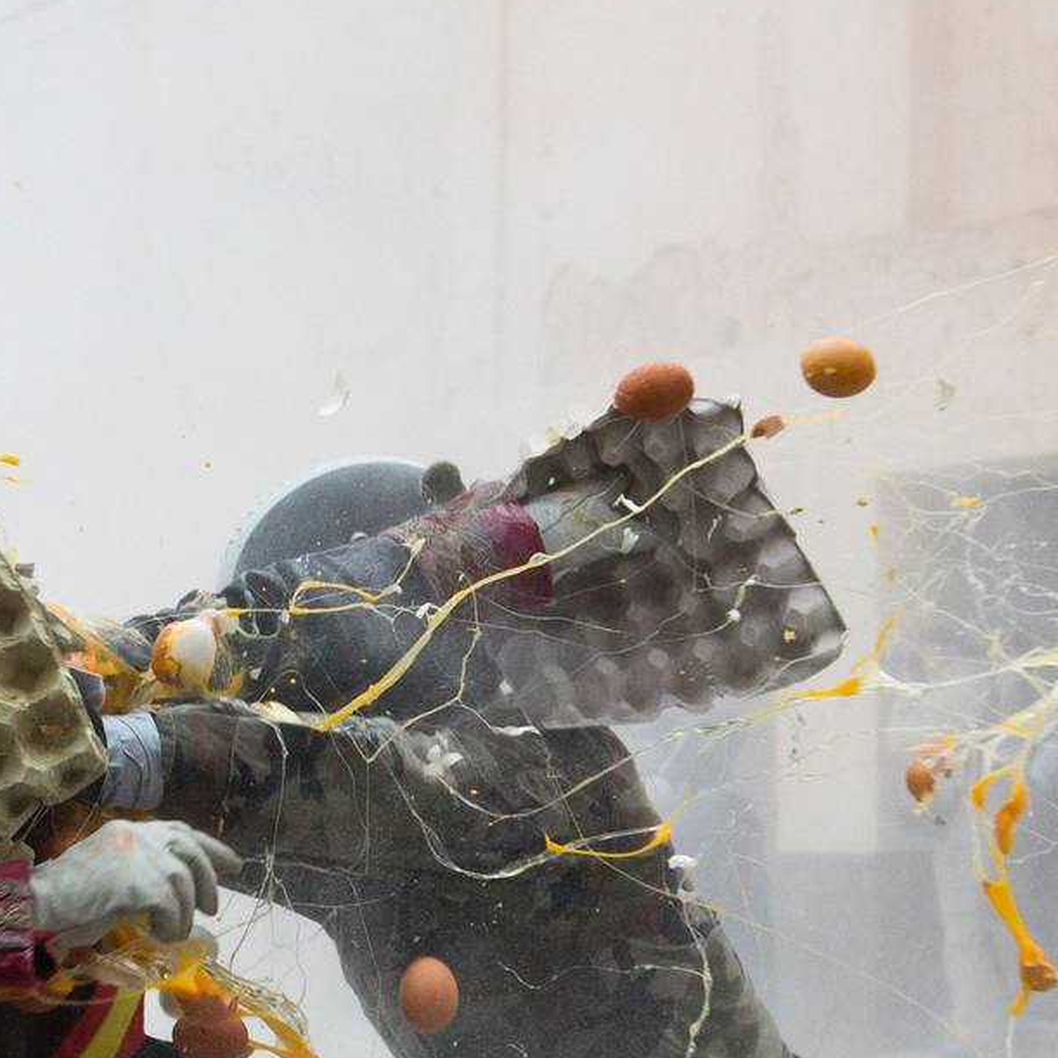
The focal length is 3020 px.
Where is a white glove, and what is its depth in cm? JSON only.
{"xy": [132, 880], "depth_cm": 209.4}
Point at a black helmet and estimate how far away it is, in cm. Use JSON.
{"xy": [336, 508], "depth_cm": 277.6}
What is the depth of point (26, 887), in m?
2.127
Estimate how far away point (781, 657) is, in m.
2.592
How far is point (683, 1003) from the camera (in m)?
2.693
